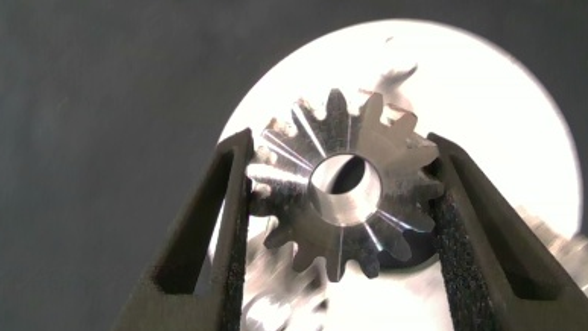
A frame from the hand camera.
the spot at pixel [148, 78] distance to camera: 18.9 centimeters
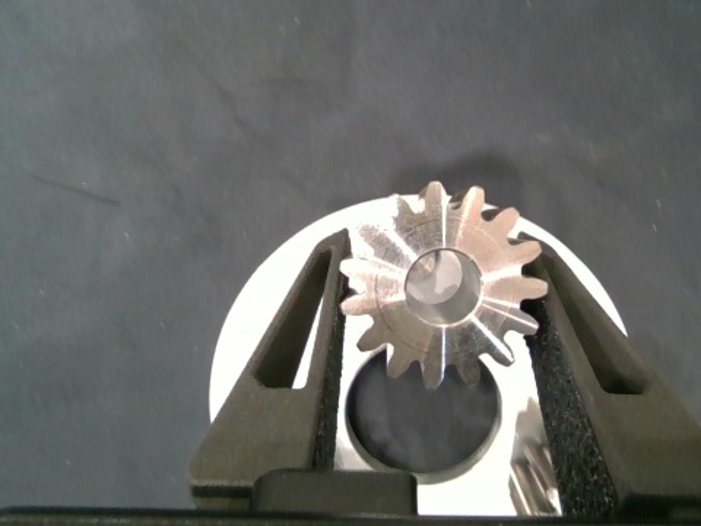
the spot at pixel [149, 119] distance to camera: 15.7 centimeters
